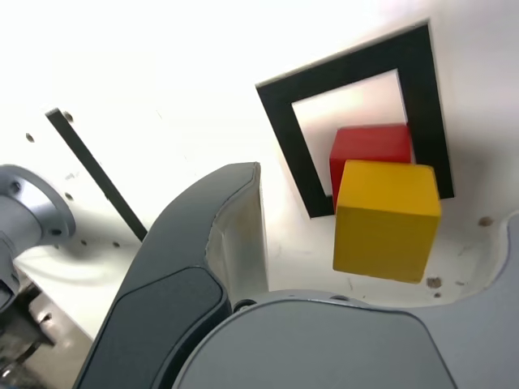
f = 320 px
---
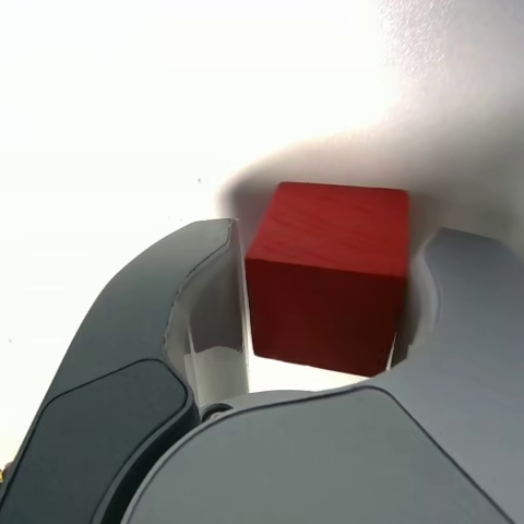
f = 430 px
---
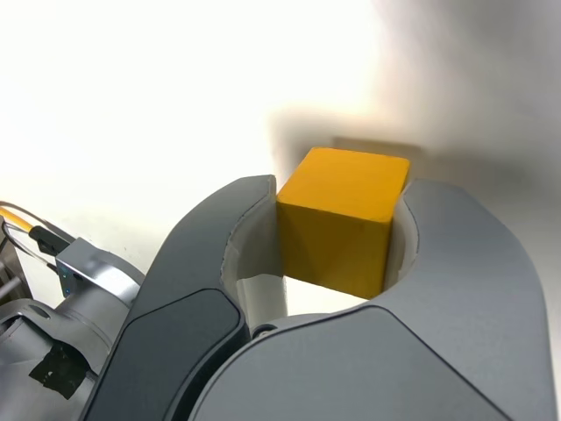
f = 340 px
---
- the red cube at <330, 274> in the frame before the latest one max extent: 5.4 cm.
